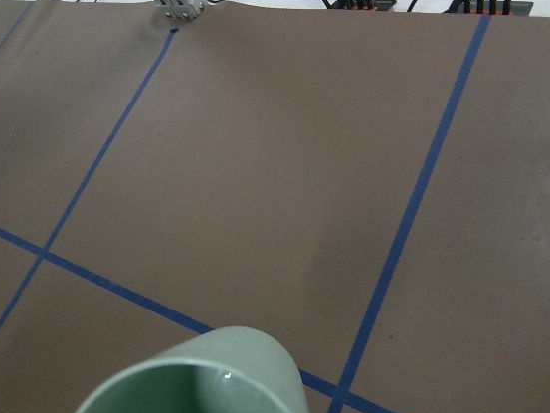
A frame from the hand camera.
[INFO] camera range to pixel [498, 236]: 37.4 cm
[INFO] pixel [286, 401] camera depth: 14.9 cm
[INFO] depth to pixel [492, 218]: 38.2 cm
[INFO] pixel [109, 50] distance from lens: 68.7 cm
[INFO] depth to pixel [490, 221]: 38.2 cm
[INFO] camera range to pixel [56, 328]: 49.7 cm
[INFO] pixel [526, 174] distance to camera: 38.7 cm
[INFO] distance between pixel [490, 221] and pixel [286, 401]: 29.6 cm
